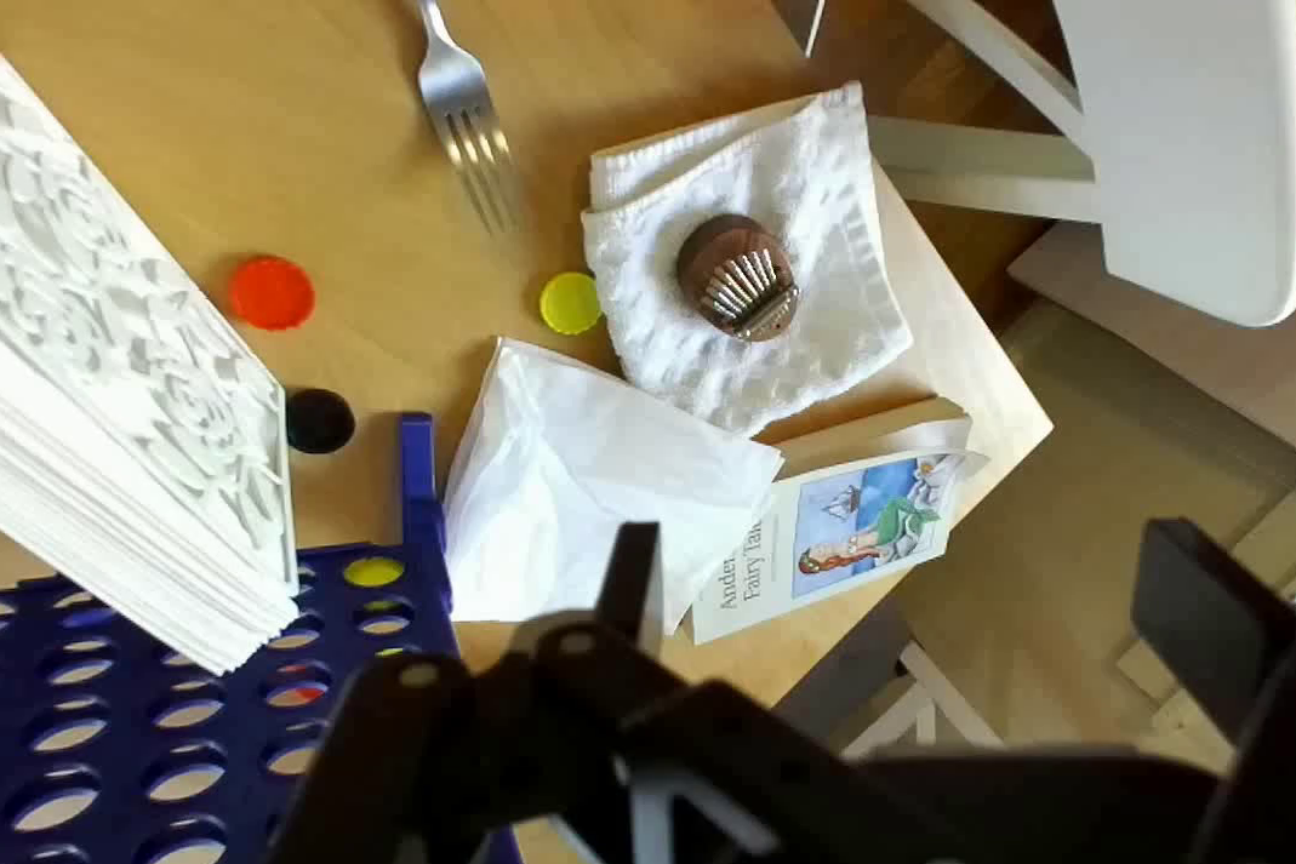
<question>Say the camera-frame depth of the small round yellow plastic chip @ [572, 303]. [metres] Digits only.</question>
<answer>0.44</answer>
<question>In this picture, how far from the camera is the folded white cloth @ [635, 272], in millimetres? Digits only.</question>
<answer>428</answer>
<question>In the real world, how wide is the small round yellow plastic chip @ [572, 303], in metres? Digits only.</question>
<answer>0.03</answer>
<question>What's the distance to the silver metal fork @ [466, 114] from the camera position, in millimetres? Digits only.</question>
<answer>378</answer>
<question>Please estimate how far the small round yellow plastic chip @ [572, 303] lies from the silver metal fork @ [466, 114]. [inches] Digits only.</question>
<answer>4</answer>
